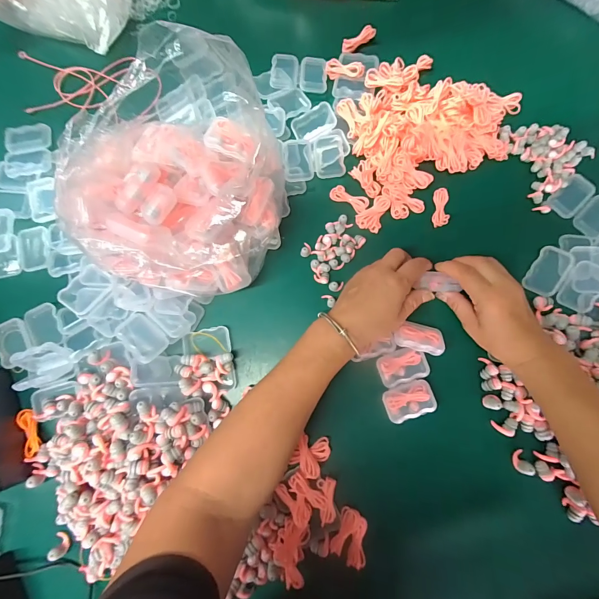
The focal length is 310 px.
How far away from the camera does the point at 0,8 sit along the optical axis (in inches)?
16.88

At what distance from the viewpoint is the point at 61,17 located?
1.331 ft

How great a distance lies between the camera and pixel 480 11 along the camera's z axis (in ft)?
1.57

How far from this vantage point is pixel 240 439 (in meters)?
0.26

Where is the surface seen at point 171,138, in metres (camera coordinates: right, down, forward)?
(-0.141, -0.177, 0.346)

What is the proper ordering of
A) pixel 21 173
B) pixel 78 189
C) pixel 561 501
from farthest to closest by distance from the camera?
1. pixel 21 173
2. pixel 561 501
3. pixel 78 189

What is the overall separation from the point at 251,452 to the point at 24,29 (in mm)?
644

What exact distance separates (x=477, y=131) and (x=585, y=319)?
25.6 centimetres

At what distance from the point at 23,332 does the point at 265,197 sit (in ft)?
1.12

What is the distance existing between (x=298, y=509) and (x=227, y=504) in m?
0.12

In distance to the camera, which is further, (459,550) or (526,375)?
(459,550)

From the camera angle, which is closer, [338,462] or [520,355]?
[520,355]

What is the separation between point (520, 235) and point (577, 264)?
69mm

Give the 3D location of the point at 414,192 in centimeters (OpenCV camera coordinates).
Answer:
(14.7, -13.7, 40.2)

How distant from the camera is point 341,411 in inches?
14.96

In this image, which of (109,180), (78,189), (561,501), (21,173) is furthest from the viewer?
(21,173)

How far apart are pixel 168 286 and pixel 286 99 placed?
305 millimetres

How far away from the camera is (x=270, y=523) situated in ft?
1.10

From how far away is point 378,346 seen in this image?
1.222 ft

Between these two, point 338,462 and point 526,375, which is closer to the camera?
point 526,375

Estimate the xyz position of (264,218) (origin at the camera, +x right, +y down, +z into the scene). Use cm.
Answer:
(-3.9, -9.0, 35.0)

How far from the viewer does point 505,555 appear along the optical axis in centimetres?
34.8

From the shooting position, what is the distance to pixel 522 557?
346 millimetres
